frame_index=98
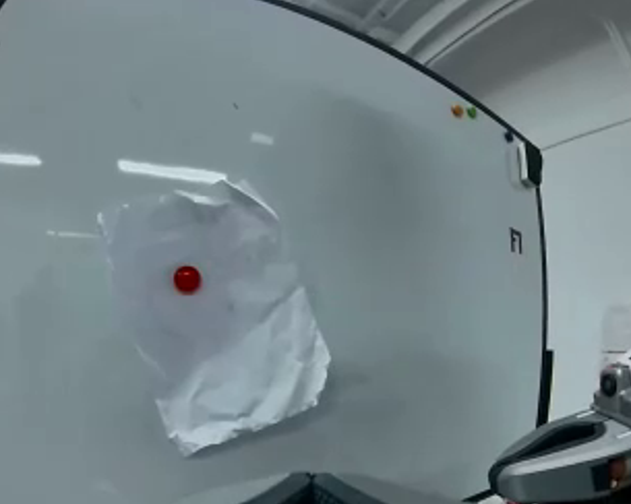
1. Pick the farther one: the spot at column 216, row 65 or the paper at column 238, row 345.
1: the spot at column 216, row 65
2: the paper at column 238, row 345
1
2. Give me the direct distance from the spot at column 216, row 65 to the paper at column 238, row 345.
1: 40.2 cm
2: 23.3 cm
1
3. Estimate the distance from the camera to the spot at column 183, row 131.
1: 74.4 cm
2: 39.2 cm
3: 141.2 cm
2
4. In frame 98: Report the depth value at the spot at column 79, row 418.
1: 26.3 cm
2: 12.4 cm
1
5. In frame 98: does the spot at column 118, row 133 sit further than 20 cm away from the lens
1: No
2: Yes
2
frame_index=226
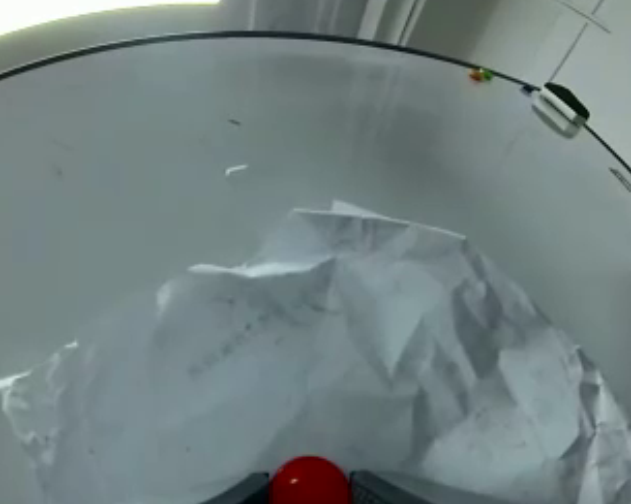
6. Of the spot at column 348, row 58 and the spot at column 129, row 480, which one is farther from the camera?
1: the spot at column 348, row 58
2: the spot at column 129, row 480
1
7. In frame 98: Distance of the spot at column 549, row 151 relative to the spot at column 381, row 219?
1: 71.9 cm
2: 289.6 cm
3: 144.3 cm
3
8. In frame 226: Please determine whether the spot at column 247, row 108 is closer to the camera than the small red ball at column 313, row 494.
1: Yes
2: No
2
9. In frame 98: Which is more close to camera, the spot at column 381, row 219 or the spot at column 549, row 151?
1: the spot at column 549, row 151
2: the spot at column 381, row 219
2
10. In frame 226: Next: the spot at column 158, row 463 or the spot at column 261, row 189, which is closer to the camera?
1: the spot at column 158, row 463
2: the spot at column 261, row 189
1
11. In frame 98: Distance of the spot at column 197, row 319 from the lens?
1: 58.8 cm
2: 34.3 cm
2
